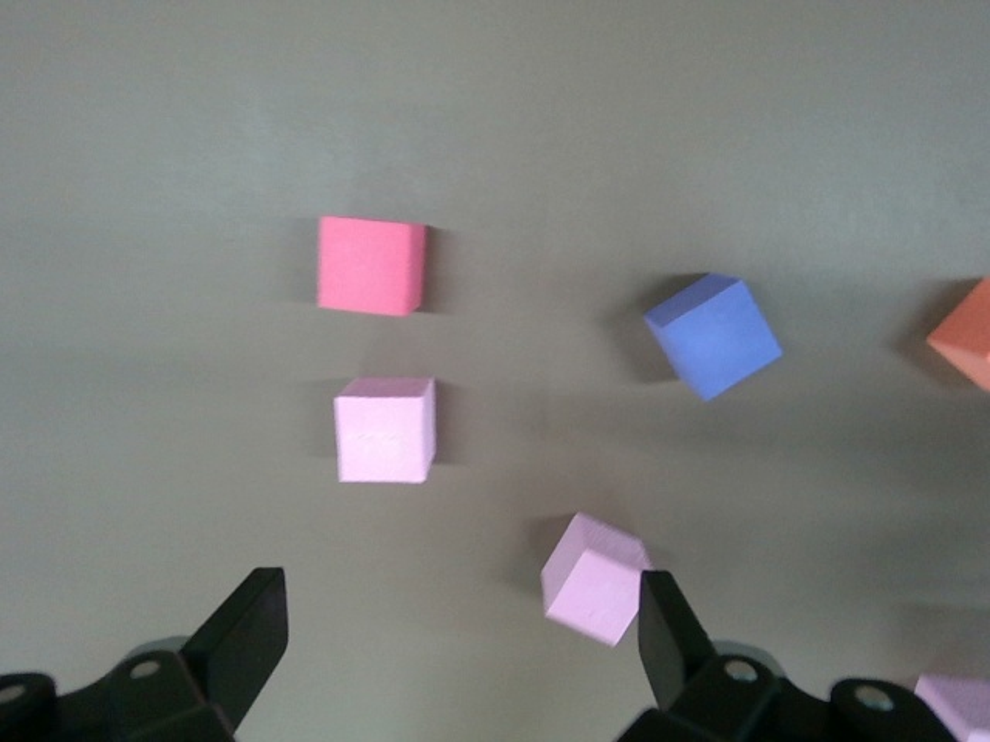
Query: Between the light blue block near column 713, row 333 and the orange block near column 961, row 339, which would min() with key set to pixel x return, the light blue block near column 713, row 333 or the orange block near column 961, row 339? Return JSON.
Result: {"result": "the light blue block"}
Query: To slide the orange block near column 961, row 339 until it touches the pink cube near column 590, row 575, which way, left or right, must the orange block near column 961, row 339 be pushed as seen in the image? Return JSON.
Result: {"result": "left"}
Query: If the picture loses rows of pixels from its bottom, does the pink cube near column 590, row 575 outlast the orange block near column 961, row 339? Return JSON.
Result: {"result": "no"}
